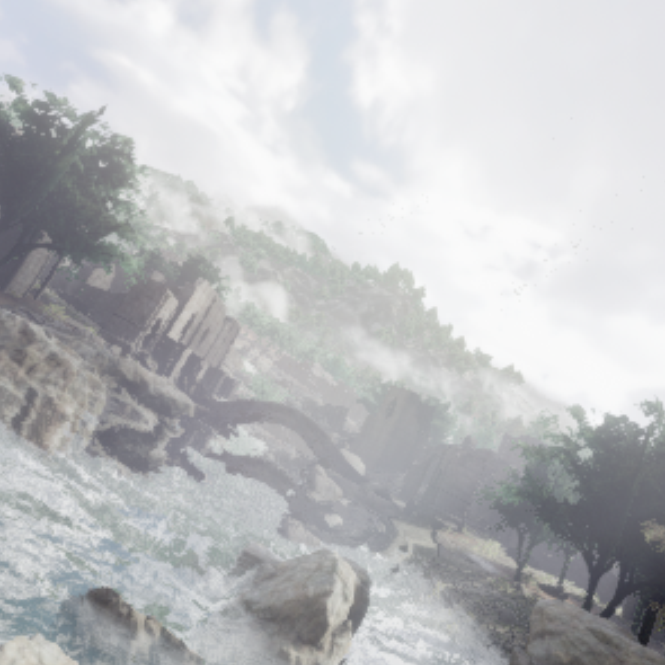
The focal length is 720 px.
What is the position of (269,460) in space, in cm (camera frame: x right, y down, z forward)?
(-533, 1144, 7374)

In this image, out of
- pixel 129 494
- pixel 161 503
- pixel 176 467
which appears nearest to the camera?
pixel 161 503

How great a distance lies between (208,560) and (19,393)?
1220 centimetres

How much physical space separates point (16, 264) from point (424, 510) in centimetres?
3695

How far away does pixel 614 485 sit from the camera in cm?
3600

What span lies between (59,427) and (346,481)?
32157 millimetres

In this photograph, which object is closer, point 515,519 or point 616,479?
point 616,479

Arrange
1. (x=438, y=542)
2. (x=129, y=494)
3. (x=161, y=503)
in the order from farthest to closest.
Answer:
(x=438, y=542)
(x=129, y=494)
(x=161, y=503)

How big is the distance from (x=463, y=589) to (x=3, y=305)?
3261 cm

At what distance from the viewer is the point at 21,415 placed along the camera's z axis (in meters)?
34.2

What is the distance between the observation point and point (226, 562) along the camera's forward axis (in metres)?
27.7

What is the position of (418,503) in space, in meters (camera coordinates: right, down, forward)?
(8.36, 14.96, 69.34)

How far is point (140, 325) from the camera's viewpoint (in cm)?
6348

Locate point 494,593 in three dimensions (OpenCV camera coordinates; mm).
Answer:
(9325, 14008, 42376)

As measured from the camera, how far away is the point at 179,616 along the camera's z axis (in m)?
24.4

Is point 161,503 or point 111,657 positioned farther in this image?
point 161,503

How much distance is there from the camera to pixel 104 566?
25.1 metres

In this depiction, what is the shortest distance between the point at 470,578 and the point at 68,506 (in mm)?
24976

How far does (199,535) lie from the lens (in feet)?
93.7

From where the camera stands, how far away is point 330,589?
21345mm

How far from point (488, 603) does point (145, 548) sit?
19197 mm

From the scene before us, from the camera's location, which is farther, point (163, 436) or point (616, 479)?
point (163, 436)

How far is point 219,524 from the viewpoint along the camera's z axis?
3822 centimetres
